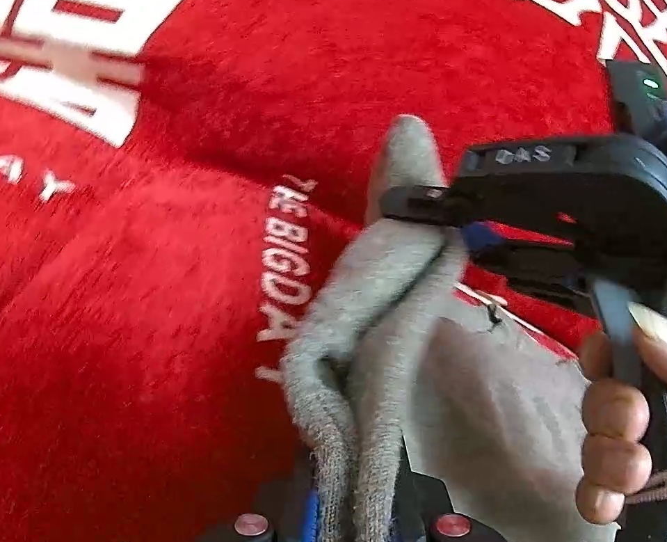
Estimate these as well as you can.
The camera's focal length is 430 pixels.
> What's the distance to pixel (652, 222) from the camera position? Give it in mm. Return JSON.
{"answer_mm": 104}
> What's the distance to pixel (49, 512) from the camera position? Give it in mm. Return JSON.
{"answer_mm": 116}
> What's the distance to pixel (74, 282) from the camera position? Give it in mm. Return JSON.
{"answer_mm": 214}
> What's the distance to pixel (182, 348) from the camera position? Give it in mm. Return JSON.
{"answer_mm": 206}
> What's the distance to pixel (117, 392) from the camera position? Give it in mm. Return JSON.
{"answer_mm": 170}
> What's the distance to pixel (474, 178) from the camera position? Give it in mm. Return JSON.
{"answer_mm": 133}
